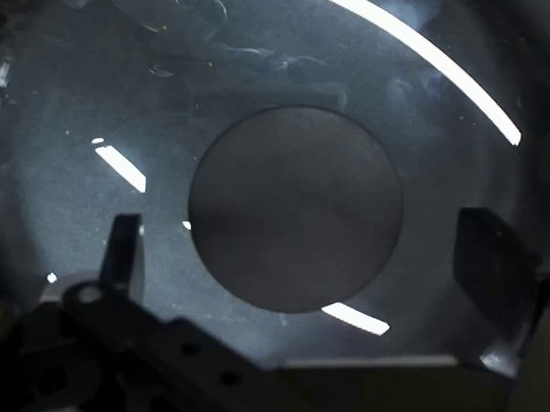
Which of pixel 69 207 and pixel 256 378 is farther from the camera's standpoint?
pixel 69 207

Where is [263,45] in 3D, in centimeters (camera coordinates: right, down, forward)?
(-0.5, -6.6, 23.8)

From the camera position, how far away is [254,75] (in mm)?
239

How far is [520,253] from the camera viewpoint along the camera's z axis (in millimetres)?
142

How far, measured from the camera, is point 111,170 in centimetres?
23.6

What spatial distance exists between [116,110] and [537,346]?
18.0 centimetres

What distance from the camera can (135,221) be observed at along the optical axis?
146mm

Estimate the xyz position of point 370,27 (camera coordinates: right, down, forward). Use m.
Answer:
(0.038, -0.073, 0.243)

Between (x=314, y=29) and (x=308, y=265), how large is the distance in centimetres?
9.7

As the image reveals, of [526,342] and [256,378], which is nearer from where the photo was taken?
[256,378]

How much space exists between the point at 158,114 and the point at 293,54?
0.198ft

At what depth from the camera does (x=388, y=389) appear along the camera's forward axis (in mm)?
98

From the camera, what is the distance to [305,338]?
0.26 m

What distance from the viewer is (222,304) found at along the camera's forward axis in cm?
24.8

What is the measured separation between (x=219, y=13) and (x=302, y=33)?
0.114 feet

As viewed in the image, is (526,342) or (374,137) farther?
(374,137)

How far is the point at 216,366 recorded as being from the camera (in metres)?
0.09

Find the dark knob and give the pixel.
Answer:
(295, 210)
